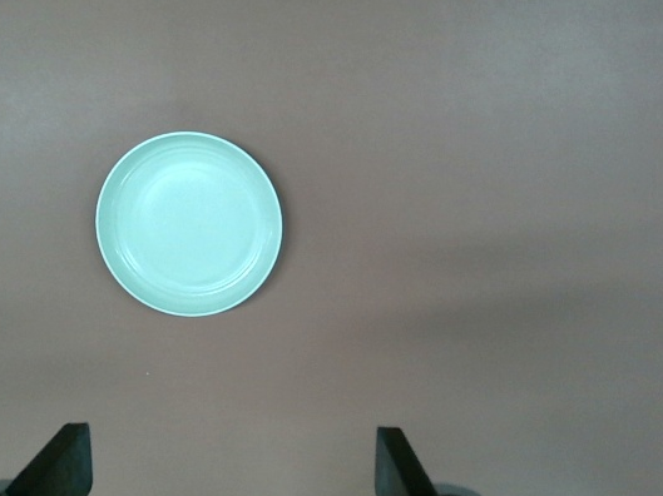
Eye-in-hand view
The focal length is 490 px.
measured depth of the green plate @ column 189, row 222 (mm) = 535
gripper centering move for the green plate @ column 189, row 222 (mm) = left 74, up 59
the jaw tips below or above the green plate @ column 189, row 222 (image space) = below
